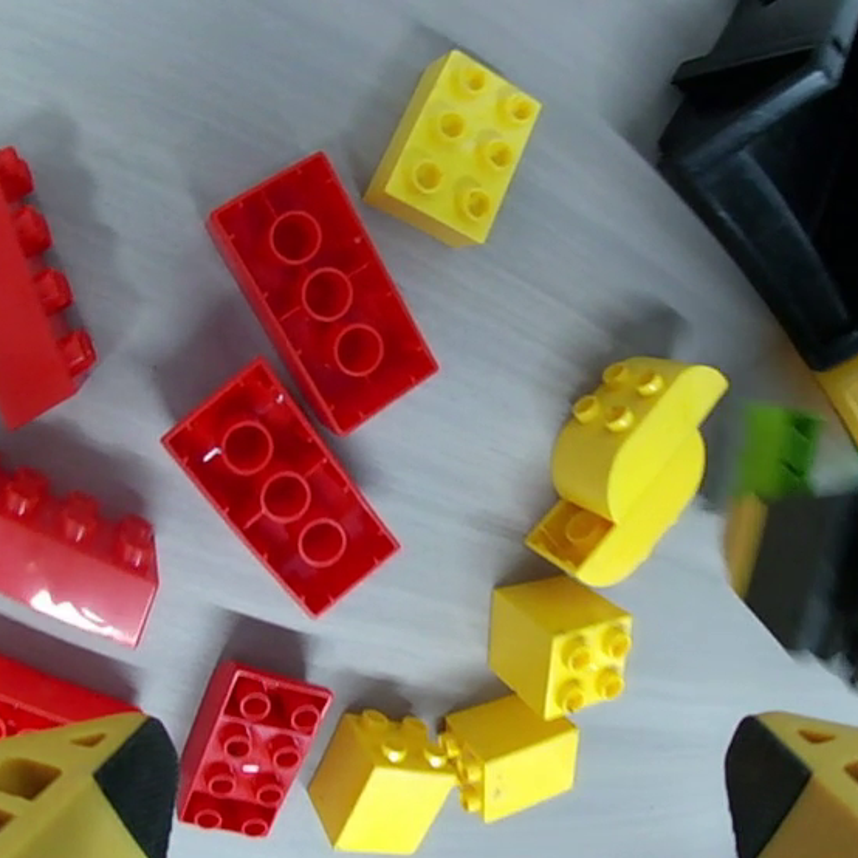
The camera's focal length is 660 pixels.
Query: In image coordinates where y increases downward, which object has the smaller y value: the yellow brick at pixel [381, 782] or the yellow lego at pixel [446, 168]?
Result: The yellow lego
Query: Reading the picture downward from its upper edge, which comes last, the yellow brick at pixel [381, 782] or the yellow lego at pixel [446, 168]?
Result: The yellow brick
